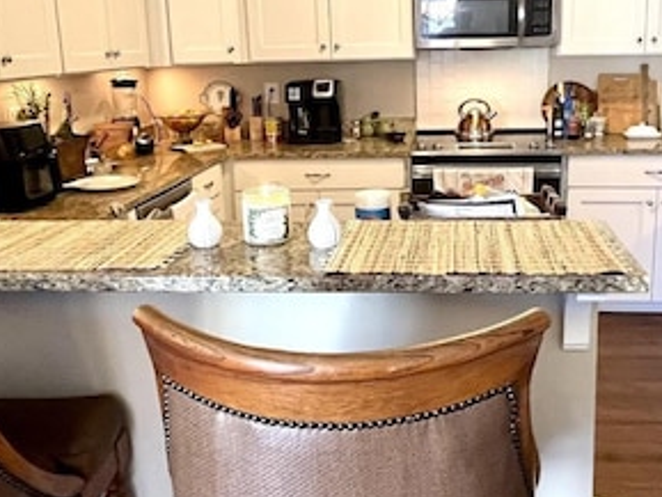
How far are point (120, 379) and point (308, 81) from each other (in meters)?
2.84

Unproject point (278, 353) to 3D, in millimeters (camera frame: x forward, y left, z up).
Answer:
(755, 52, -107)

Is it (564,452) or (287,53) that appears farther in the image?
(287,53)

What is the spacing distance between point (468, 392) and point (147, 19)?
10.7 feet

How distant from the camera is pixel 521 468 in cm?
89

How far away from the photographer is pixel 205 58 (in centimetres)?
374

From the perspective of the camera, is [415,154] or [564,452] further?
[415,154]

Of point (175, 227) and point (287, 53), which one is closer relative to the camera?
point (175, 227)

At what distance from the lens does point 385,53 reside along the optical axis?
12.6 feet

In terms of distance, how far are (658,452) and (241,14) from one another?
291 centimetres

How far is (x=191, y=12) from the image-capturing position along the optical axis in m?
3.64

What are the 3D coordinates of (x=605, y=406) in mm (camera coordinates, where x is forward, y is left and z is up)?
(2816, -1105, -626)

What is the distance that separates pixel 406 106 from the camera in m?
4.20

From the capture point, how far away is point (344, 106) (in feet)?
13.9

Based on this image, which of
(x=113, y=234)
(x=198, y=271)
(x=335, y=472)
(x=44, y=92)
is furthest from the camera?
(x=44, y=92)

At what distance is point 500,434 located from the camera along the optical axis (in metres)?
0.84

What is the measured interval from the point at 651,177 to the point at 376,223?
261 cm

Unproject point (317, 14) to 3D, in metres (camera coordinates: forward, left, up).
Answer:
(3.83, 0.07, 1.28)

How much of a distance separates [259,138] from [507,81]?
58.4 inches

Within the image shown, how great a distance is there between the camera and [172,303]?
1395 millimetres

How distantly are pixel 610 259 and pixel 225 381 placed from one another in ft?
2.11

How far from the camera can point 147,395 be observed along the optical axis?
4.85 feet

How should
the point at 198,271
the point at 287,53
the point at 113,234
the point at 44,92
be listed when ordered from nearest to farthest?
the point at 198,271, the point at 113,234, the point at 44,92, the point at 287,53
